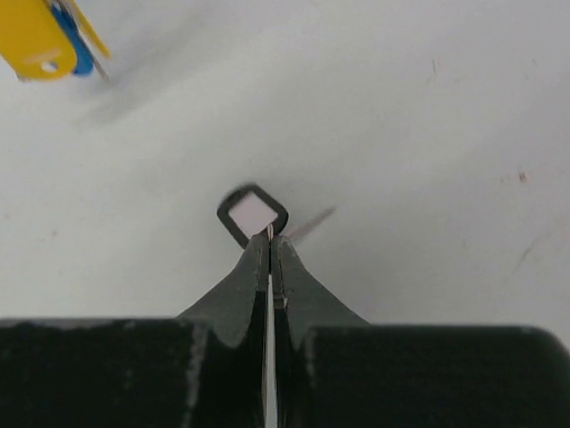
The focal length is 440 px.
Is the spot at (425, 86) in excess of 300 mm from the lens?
nope
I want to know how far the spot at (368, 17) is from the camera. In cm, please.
about 23.7 cm
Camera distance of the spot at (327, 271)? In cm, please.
about 19.2 cm
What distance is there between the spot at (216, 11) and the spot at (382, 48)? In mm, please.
about 92 mm
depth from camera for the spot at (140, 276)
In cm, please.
about 18.6 cm
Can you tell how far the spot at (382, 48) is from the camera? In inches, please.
about 9.1 in
